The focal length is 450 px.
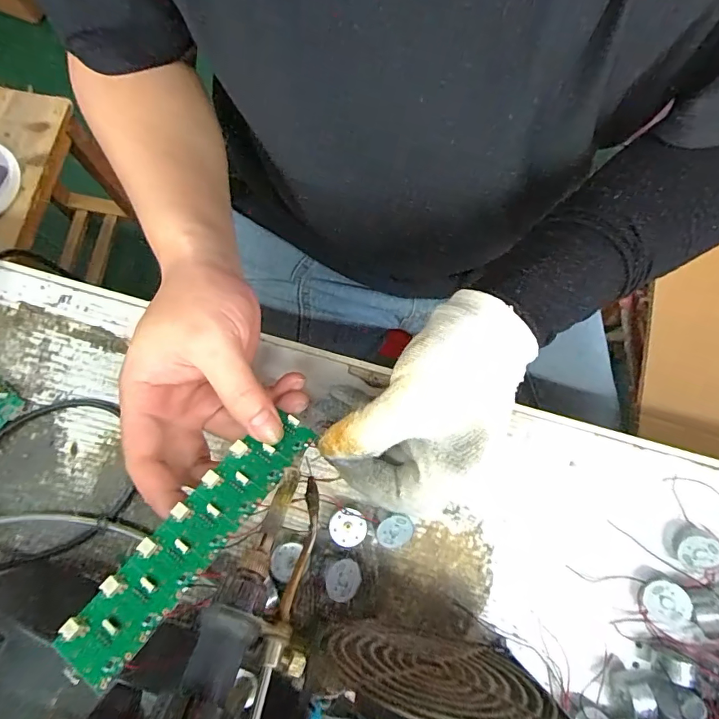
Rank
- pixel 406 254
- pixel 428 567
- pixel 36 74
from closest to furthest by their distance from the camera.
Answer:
pixel 428 567
pixel 406 254
pixel 36 74

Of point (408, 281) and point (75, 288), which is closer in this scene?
point (75, 288)

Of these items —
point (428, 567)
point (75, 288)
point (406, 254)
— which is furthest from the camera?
point (406, 254)

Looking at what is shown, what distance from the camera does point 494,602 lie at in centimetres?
28.4

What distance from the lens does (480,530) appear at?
29.4 cm

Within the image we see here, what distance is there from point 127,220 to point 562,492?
104.0 cm

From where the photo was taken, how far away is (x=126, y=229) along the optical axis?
39.40 inches

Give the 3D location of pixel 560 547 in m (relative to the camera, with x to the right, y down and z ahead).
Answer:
(0.131, 0.122, 0.292)

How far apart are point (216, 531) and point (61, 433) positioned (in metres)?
0.162

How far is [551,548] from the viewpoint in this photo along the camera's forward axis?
0.292m

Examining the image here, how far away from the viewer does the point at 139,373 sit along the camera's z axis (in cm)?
23.0

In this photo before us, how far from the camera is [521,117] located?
0.249 meters

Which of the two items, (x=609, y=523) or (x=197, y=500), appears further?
(x=609, y=523)

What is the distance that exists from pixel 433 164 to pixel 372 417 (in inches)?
7.65

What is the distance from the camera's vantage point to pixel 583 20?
8.06 inches

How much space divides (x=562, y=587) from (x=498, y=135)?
0.283m

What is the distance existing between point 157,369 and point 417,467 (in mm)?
143

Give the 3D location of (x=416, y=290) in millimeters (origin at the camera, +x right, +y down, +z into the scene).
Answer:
(57, -68, 447)

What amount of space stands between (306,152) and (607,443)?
0.957ft

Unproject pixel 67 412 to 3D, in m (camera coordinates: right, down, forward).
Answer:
(-0.198, 0.036, 0.304)

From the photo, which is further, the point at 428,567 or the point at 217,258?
the point at 428,567

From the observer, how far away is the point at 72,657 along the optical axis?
0.609 feet

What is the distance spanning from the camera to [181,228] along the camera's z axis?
263mm
